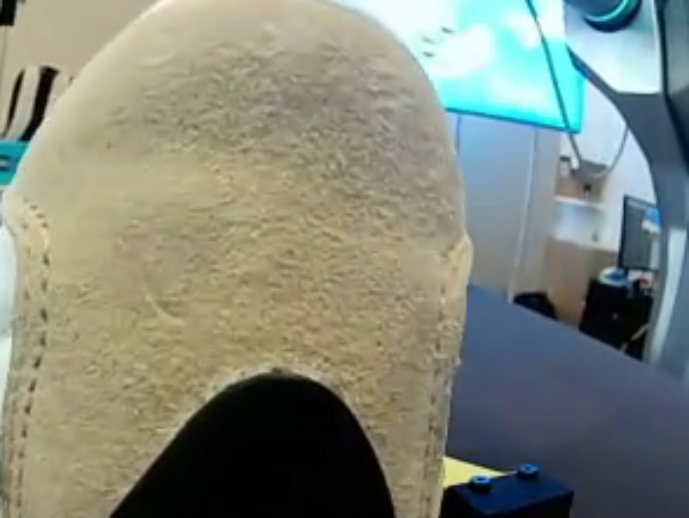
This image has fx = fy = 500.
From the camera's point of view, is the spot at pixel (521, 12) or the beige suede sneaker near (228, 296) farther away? The spot at pixel (521, 12) is the more distant one.
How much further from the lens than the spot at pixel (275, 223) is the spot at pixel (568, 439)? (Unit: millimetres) Approximately 171 mm.
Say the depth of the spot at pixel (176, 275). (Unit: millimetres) The spot at pixel (176, 275) sits about 46 mm away.
